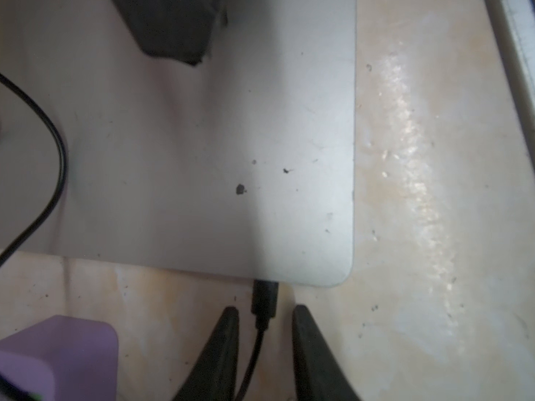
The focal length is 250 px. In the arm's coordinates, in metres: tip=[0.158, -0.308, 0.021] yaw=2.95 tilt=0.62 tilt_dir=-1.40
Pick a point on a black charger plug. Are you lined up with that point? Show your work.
Black charger plug: pixel (264, 297)
Going straight down, the gripper lands at: (267, 310)
Gap right in the image ≈ -0.001 m
Gap up in the image ≈ 0.005 m
Image right, in the arm's axes = (cos(yaw), sin(yaw)) = (cos(2.95), sin(2.95)) = (-0.982, 0.190)
Image up, in the arm's axes = (-sin(yaw), cos(yaw)) = (-0.190, -0.982)
Move = gap right × image right + gap up × image up = -0.001 × (-0.982, 0.190) + 0.005 × (-0.190, -0.982) = (0.000, -0.005) m
Target = tip + move = (0.158, -0.308) + (0.000, -0.005) = (0.158, -0.313) m
Distance to move = √(0.000² + (-0.005)²) = 0.005 m
Lined up (within 0.02 m)? 0.005 < 0.02, so yes
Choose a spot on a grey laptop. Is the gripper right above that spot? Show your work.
Grey laptop: pixel (174, 153)
Going straight down, the gripper lands at: (267, 310)
Gap right in the image ≈ -0.042 m
Gap up in the image ≈ 0.063 m
Image right, in the arm's axes = (cos(yaw), sin(yaw)) = (cos(2.95), sin(2.95)) = (-0.982, 0.190)
Image up, in the arm's axes = (-sin(yaw), cos(yaw)) = (-0.190, -0.982)
Move = gap right × image right + gap up × image up = -0.042 × (-0.982, 0.190) + 0.063 × (-0.190, -0.982) = (0.029, -0.070) m
Target = tip + move = (0.158, -0.308) + (0.029, -0.070) = (0.187, -0.378) m
Distance to move = √(0.029² + (-0.070)²) = 0.076 m
Lined up (within 0.02 m)? 0.076 ≥ 0.02, so no
